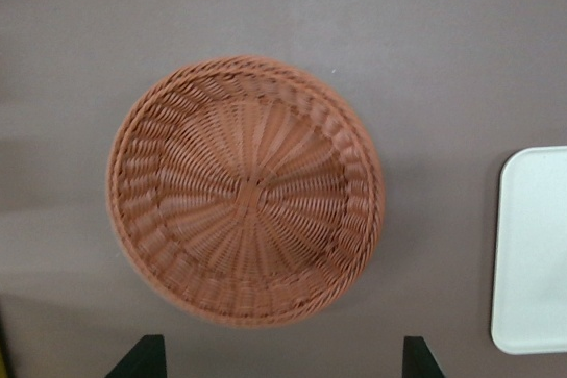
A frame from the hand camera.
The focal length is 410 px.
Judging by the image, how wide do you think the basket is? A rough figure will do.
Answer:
288 mm.
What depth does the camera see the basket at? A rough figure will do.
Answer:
463 mm.
